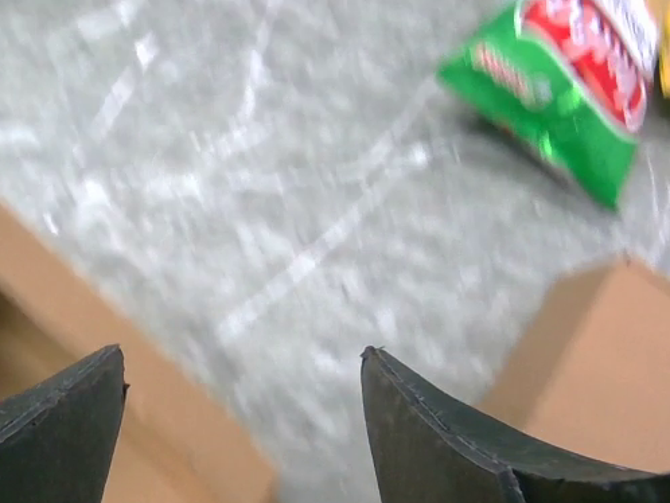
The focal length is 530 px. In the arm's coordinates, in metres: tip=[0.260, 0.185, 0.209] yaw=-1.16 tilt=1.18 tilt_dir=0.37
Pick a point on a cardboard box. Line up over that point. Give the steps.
Cardboard box: pixel (186, 444)
Going straight down, the gripper lands at: (228, 417)
Gap right in the image ≈ -0.020 m
Gap up in the image ≈ -0.020 m
Image right, in the arm's axes = (cos(yaw), sin(yaw)) = (cos(-1.16), sin(-1.16)) = (0.399, -0.917)
Image up, in the arm's axes = (-sin(yaw), cos(yaw)) = (0.917, 0.399)
Move = gap right × image right + gap up × image up = -0.020 × (0.399, -0.917) + (-0.020) × (0.917, 0.399) = (-0.026, 0.010) m
Goal = tip + move = (0.260, 0.185) + (-0.026, 0.010) = (0.234, 0.195) m
Length of the move = √((-0.026)² + 0.010²) = 0.028 m
Lined up before the move (within 0.02 m)? 0.028 ≥ 0.02, so no
